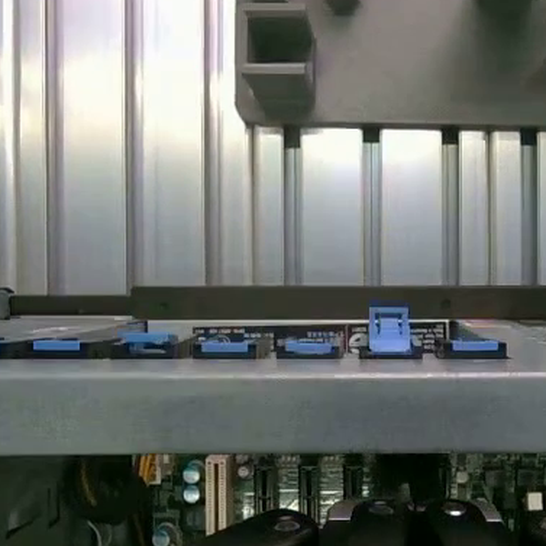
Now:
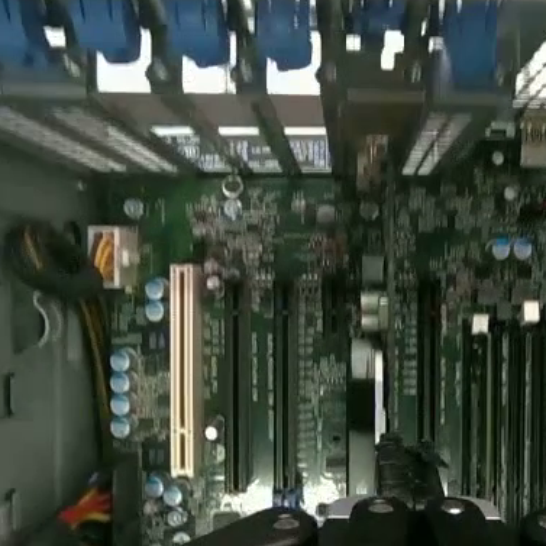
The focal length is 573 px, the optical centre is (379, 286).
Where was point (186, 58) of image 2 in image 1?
hidden
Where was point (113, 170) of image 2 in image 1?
hidden
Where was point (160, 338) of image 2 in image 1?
[196, 517]
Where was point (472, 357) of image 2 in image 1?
hidden
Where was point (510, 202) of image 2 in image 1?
hidden
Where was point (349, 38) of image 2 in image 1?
hidden
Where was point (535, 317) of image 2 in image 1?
[538, 508]
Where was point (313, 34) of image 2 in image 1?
hidden
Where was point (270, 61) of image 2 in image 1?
hidden
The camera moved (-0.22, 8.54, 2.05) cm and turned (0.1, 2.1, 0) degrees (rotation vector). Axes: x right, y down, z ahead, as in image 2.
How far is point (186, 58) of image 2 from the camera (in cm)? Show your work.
Same point in image 1: hidden, so can't triangulate
Depth by eye ≈ 13.3 cm
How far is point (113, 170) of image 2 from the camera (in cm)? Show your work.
Same point in image 1: hidden, so can't triangulate
Depth by eye ≈ 22.7 cm
